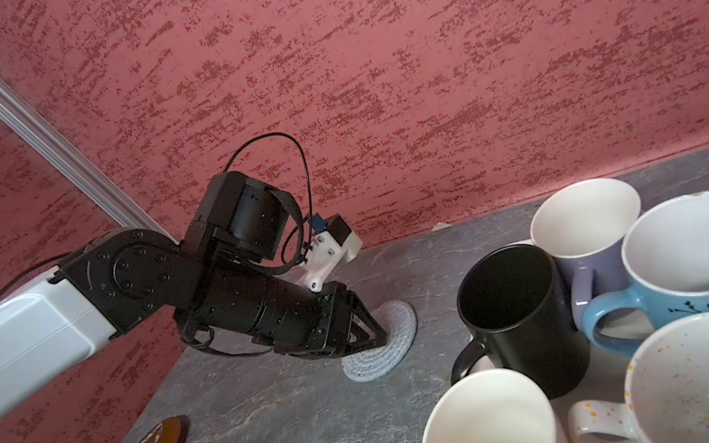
Input: Report the depth value at the spot at (445, 273). Report lengths in mm.
Output: Approximately 512 mm
Input: Can you tell if the spot at (566, 147) is closer to the camera than the spot at (86, 40)? Reply YES or NO.
Output: YES
Input: Is the spot at (482, 103) less than 700 mm out from the lens? Reply YES or NO.
Output: YES
Input: How far is the spot at (24, 136) beyond the spot at (439, 162) as seen from the camera in mm?
Output: Approximately 234 mm
Input: Tell me how far it is between the spot at (24, 136) and the spot at (445, 273). Report lengths in mm.
Output: Approximately 742 mm
Input: depth of the spot at (195, 85)
Report lengths in mm.
Output: Approximately 635 mm
Input: What distance separates the spot at (439, 162) from the spot at (195, 85) in mm?
Output: Approximately 355 mm
